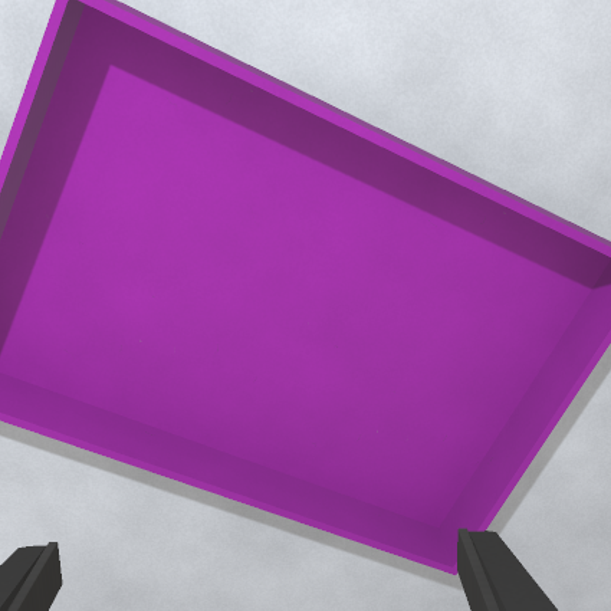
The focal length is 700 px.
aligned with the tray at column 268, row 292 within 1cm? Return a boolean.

false

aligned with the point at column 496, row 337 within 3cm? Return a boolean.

false

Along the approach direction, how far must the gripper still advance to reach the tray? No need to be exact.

9cm

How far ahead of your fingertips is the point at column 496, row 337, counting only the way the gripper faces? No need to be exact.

10cm

